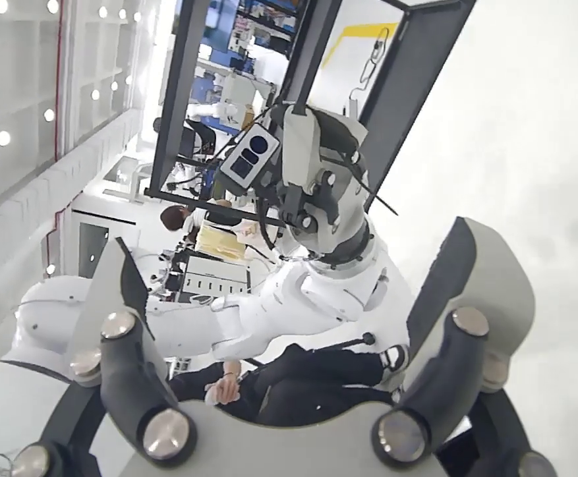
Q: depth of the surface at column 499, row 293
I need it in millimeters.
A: 80 mm.
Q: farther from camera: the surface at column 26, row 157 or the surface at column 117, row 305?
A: The surface at column 26, row 157.
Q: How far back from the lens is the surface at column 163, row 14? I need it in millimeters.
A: 4601 mm.
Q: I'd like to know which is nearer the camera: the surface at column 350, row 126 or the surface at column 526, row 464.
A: The surface at column 526, row 464.
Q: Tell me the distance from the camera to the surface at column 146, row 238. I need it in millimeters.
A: 4788 mm.
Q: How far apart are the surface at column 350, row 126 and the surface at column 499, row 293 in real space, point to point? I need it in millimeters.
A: 136 mm.
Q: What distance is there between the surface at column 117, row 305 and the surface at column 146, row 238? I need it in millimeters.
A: 5143 mm.
